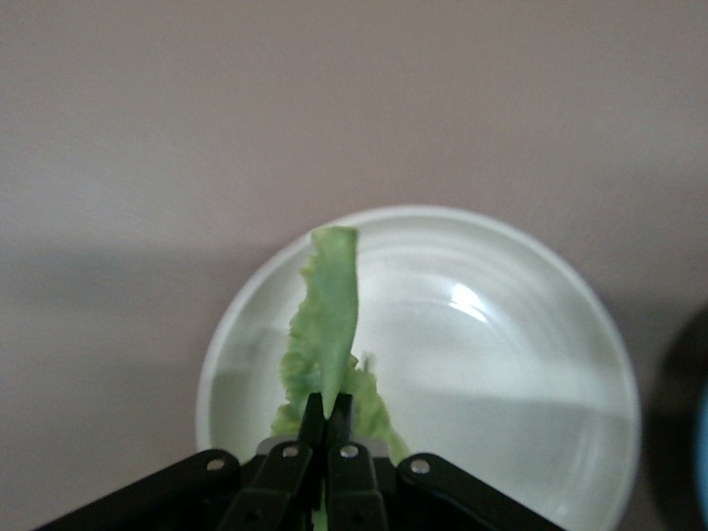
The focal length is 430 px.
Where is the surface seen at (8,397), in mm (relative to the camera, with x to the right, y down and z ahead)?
(-189, 69, 231)

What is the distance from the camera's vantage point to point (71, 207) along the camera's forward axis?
22.7cm

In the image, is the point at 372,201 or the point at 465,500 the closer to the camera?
the point at 465,500

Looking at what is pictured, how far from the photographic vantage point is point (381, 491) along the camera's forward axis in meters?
0.10

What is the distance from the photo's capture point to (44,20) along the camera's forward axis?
0.23 m

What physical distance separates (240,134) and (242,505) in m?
0.18

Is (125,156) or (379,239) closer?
(379,239)

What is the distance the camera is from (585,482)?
20.3 cm

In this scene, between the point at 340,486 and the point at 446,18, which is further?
the point at 446,18

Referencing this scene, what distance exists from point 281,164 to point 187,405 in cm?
13.7

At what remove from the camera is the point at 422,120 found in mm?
219

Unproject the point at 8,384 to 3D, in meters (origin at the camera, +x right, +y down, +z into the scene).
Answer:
(-0.189, 0.062, 0.231)

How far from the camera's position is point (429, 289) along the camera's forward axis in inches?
8.43

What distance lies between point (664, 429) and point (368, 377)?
16.2 cm

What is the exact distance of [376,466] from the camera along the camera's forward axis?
0.12 m

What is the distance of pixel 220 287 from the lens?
0.23 metres

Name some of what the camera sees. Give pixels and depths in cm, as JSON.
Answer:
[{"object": "beige plate", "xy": [520, 354], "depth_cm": 21.3}, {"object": "lettuce", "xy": [329, 332], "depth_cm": 14.9}]

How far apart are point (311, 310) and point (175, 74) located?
0.517ft
